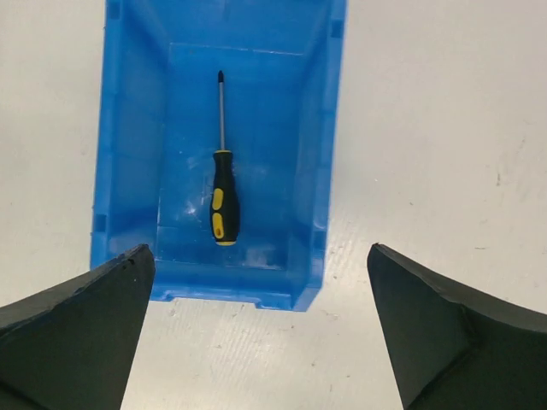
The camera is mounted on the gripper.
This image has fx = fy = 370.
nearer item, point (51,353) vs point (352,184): Point (51,353).
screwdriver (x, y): (224,196)
